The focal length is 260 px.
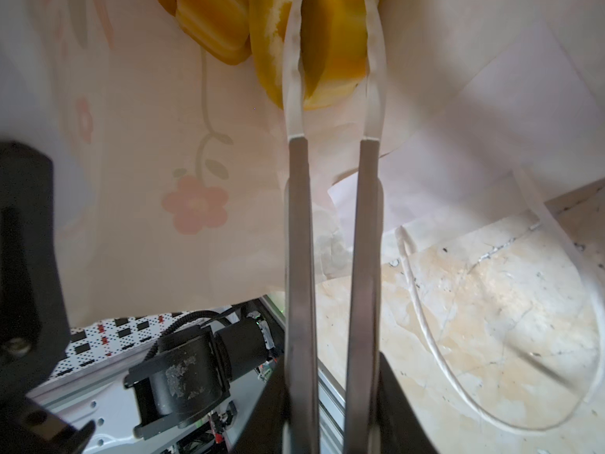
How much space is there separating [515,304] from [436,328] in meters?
0.052

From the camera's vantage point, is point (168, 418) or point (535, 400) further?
point (168, 418)

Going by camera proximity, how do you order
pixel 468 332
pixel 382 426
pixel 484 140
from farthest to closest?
pixel 468 332
pixel 484 140
pixel 382 426

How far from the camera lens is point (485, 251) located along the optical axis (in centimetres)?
13.3

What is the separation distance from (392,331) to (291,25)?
194 millimetres

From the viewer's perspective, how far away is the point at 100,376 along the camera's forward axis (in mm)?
580

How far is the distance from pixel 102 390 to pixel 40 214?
284 millimetres

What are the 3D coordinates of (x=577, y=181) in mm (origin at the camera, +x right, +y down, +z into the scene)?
(115, -18, 99)

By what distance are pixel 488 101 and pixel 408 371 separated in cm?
17.6

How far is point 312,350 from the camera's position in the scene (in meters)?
0.078

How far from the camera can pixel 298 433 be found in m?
0.073

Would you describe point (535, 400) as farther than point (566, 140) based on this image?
Yes

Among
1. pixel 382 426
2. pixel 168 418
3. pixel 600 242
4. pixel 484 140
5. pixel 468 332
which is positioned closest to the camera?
pixel 382 426

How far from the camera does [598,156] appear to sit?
0.092 metres

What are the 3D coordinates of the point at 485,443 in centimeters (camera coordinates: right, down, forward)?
(11.3, 12.5, 15.4)

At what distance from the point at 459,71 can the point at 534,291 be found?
0.109 m

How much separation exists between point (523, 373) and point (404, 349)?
0.075 metres

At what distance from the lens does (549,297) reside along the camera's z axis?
11.4 centimetres

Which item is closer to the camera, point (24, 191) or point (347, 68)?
point (24, 191)

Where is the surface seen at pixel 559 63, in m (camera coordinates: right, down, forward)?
(0.104, -0.062, 0.096)

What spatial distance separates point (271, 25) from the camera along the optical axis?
0.138m

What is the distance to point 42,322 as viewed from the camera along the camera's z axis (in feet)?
0.342

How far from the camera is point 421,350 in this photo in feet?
0.589
